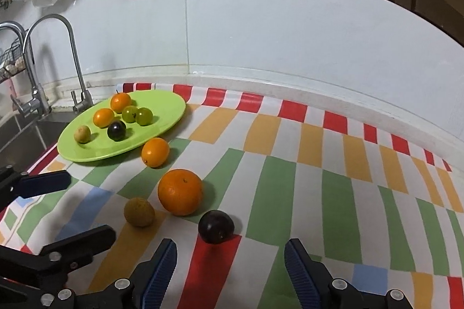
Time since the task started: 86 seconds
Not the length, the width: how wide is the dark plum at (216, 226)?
Looks like 1.1 inches.

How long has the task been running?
86 seconds

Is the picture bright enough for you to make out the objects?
Yes, the scene is lit well enough to see the objects clearly, though the image is a little soft.

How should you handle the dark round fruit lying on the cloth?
Close your fingers around it gently, since it could roll away or bruise if squeezed hard.

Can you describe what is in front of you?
I see a countertop covered with a colorful checked cloth, next to a sink with metal faucets. A green plate holds several small round fruits, and more fruits in orange, tan and dark colors sit on the cloth. Black gripper parts show at the bottom of the view.

